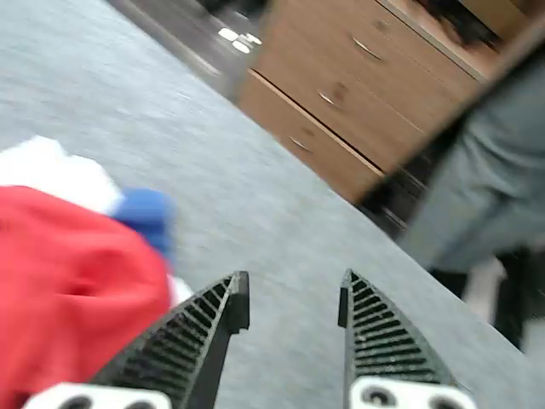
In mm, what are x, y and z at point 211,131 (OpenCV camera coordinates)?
(-48, -64, 358)

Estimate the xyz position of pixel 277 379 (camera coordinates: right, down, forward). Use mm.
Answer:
(10, 135, 293)

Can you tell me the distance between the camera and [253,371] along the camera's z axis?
28.9 cm

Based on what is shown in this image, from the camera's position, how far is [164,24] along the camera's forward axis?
137.2 centimetres

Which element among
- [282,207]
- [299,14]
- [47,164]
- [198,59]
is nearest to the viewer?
[47,164]

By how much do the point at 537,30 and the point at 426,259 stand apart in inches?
23.33

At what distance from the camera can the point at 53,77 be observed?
0.321 m

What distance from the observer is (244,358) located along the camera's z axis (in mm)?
290

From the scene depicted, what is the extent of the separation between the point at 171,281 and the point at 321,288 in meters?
0.133

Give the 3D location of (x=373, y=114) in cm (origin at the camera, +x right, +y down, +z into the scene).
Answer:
(28.7, -22.5, 101.4)

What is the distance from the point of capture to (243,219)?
13.18 inches

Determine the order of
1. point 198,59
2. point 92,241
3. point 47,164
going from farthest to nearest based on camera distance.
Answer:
point 198,59
point 47,164
point 92,241

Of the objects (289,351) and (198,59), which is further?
(198,59)

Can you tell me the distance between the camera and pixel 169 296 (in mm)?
254

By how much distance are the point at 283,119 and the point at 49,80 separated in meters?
0.888

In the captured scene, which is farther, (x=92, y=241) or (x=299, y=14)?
(x=299, y=14)

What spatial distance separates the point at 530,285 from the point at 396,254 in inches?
37.69

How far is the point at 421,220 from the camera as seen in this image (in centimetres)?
105.0

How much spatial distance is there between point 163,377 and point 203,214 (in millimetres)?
243

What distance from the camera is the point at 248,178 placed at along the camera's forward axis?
353mm

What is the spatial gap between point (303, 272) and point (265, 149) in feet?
0.400

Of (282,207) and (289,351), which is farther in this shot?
(282,207)

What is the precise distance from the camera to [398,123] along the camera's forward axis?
3.267 ft
